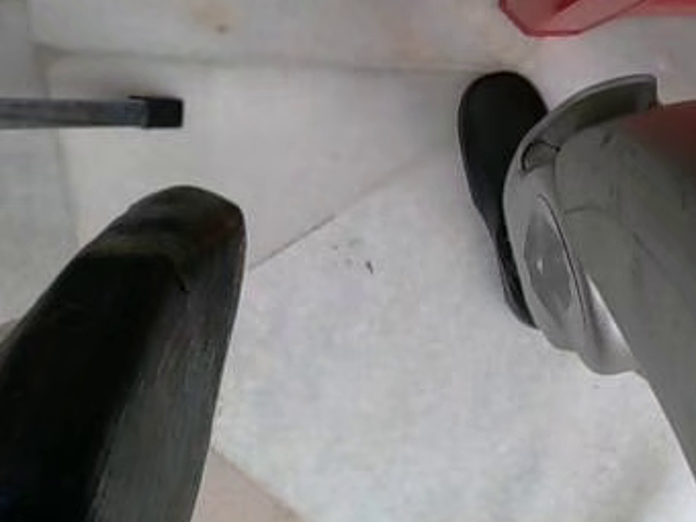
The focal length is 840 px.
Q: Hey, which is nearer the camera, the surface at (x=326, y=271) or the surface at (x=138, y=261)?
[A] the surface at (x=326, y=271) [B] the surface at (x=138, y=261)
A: [B] the surface at (x=138, y=261)
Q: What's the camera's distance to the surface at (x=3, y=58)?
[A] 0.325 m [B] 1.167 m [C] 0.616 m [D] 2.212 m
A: [C] 0.616 m
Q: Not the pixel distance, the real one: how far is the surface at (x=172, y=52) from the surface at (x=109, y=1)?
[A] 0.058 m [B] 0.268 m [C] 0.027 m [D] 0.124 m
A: [A] 0.058 m
